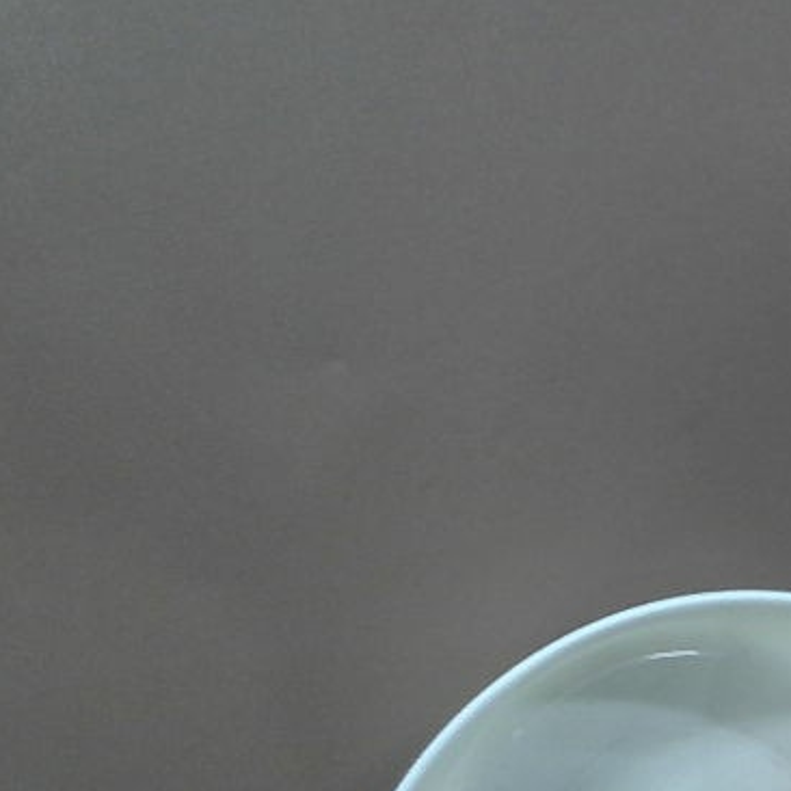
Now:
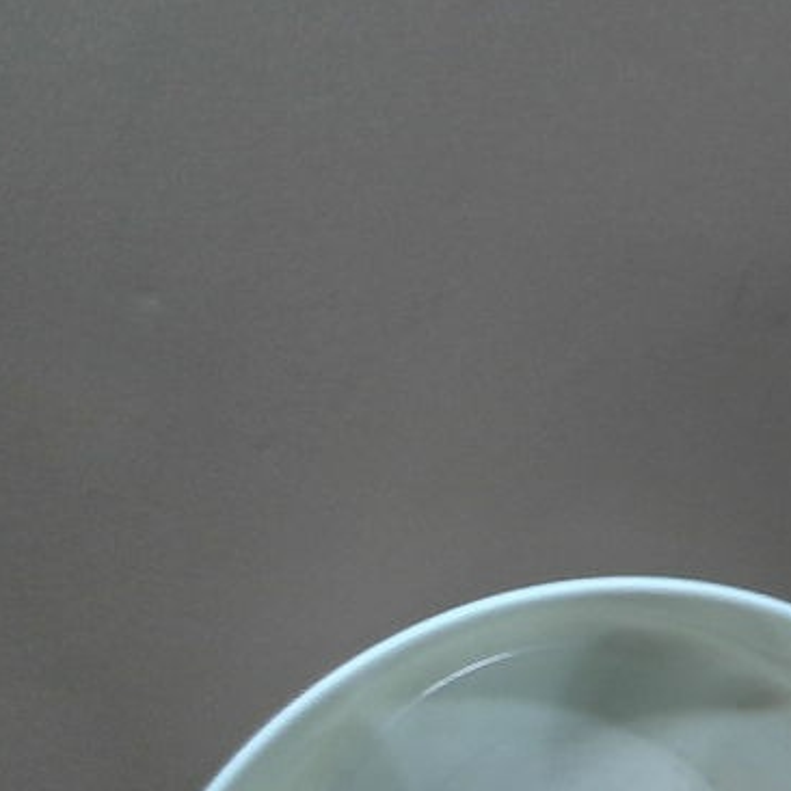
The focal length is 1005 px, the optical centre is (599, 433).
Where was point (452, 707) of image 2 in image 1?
[584, 707]
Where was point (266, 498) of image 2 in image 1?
[428, 529]
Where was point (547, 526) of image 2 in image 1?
[661, 553]
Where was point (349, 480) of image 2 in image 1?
[496, 515]
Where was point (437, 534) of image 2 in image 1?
[569, 560]
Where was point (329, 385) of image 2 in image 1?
[480, 435]
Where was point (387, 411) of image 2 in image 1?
[528, 456]
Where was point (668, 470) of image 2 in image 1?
[764, 505]
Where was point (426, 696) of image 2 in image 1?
[563, 698]
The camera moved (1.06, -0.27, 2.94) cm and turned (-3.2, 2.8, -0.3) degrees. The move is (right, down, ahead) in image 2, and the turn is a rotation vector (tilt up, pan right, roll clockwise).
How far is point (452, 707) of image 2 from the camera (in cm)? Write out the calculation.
Same point in image 1: (584, 707)
Lens distortion: small
Without the rotation = (584, 707) rotated by (3.2, -2.8, 0.3) degrees = (534, 648)
Disparity in x = 534 - 452 = 82 px
Pixels from centre = 534 - 599 = -65 px
Depth = (focal length × move right - pixels from centre × move ahead) / disparity = (1005 × 1.06 - (-65) × 2.94) / 82 = (1065.3 - (-191.1)) / 82 = 1256.4 / 82 = 15.3 cm
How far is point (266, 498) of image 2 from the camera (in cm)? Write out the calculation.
Same point in image 1: (428, 529)
Lens distortion: small
Without the rotation = (428, 529) rotated by (3.2, -2.8, 0.3) degrees = (377, 472)
Disparity in x = 377 - 266 = 111 px
Pixels from centre = 377 - 599 = -222 px
Depth = (focal length × move right - pixels from centre × move ahead) / disparity = (1005 × 1.06 - (-222) × 2.94) / 111 = (1065.3 - (-652.68)) / 111 = 1717.98 / 111 = 15.5 cm
